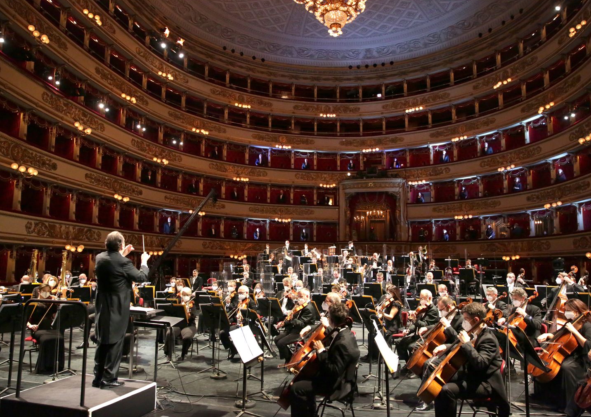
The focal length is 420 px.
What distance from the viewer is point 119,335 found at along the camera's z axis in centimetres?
516

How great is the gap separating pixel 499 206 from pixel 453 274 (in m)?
10.6

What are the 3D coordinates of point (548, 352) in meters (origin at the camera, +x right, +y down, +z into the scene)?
(3.65, 2.09, 6.11)

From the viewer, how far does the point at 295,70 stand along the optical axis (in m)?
34.1

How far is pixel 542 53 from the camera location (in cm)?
2442

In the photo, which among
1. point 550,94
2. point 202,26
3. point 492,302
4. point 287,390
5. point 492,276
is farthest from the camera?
point 202,26

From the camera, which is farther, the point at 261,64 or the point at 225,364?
the point at 261,64

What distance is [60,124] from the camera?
1891 cm

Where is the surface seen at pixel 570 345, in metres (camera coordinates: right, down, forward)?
(3.86, 1.92, 5.95)

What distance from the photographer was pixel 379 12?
29756mm

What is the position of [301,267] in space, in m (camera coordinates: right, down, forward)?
(0.27, 2.68, 19.28)

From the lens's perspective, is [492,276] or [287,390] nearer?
[287,390]

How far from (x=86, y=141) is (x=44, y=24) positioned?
19.0 feet

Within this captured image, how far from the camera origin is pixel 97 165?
21669mm

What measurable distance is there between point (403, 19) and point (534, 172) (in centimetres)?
1410

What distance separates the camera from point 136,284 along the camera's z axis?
12.7m

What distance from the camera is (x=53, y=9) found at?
19176mm

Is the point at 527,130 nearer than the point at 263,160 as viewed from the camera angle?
Yes

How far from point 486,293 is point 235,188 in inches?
925

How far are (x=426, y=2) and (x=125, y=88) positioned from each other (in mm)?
20319

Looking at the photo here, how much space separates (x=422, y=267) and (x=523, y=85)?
44.5ft

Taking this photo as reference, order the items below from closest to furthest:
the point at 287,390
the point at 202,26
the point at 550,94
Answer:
the point at 287,390 → the point at 550,94 → the point at 202,26

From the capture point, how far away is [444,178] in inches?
1162
